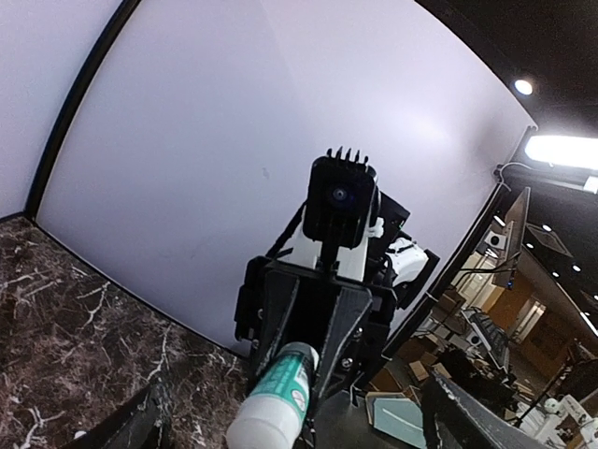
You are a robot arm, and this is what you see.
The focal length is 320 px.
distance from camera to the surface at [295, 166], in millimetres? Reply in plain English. The surface at [295, 166] sits 683 millimetres from the camera.
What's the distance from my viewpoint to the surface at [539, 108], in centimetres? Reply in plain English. Along the camera's viewing axis, the surface at [539, 108] is 229.4 centimetres out.
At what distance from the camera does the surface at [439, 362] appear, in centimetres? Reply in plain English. Along the camera's viewing axis, the surface at [439, 362] is 322.6 centimetres out.
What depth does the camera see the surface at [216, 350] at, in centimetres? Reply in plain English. In camera coordinates, the surface at [216, 350] has a depth of 68.5 centimetres.
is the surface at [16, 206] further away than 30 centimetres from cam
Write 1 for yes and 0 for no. 1
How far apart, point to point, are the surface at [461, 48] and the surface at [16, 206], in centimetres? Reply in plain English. Measured in 3D, the distance from the surface at [461, 48] to the surface at [16, 206] is 117.4 centimetres.
